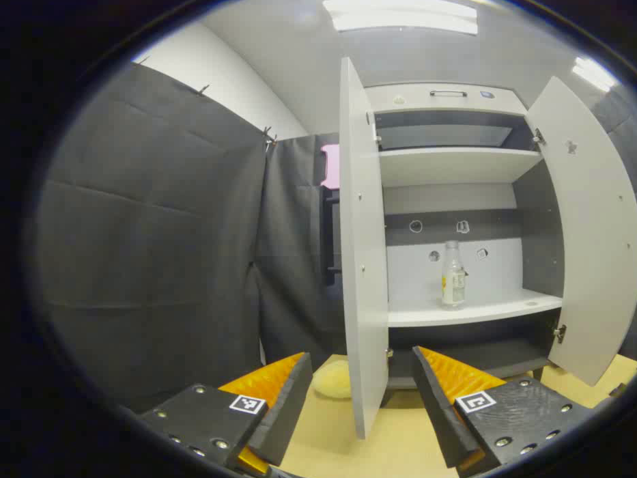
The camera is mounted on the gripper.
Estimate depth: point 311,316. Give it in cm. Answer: 100.0
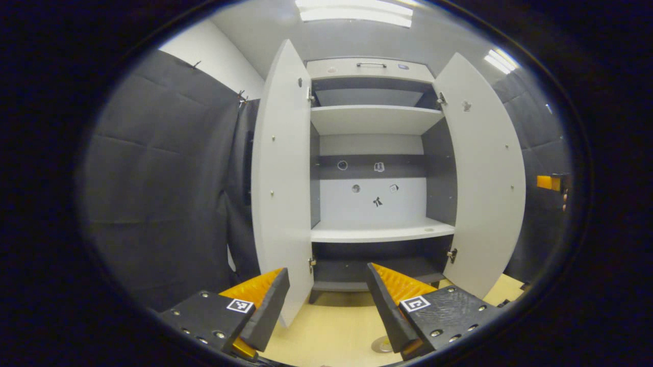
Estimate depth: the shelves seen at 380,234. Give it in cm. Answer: 47.6
